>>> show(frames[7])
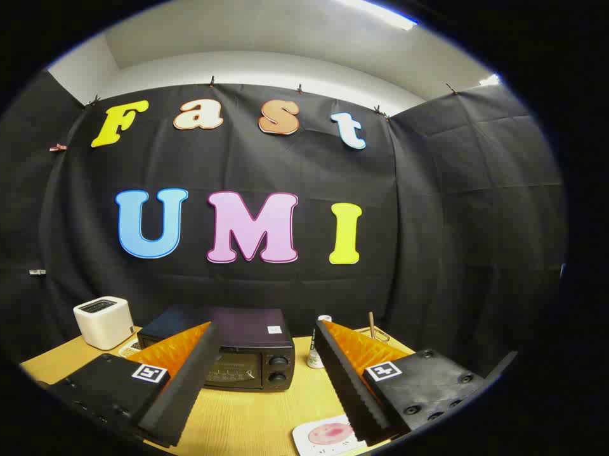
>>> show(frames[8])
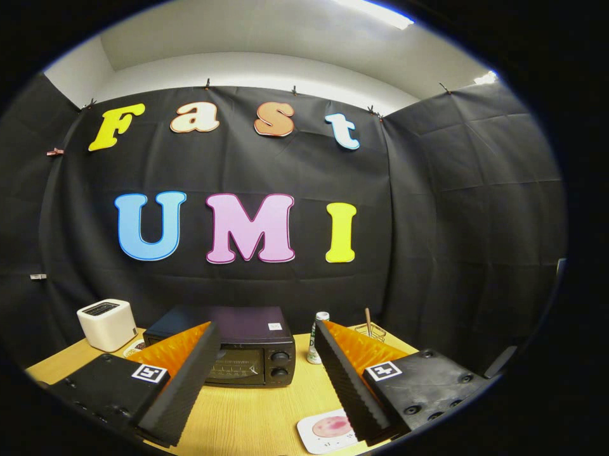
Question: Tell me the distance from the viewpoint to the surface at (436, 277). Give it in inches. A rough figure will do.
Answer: 35 inches

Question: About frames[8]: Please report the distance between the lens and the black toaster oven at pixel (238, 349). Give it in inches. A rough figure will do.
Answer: 12 inches

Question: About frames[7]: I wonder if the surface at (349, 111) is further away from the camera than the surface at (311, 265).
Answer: yes

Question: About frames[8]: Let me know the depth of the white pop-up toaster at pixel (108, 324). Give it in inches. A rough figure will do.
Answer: 12 inches

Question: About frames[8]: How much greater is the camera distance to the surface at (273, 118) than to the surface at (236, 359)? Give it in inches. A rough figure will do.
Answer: 22 inches

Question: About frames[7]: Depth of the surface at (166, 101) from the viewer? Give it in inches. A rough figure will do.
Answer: 26 inches

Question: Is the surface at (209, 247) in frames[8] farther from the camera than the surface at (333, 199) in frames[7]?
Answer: no

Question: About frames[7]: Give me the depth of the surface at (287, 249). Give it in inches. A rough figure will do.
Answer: 32 inches

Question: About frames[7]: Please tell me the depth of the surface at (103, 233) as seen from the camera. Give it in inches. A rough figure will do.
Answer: 21 inches

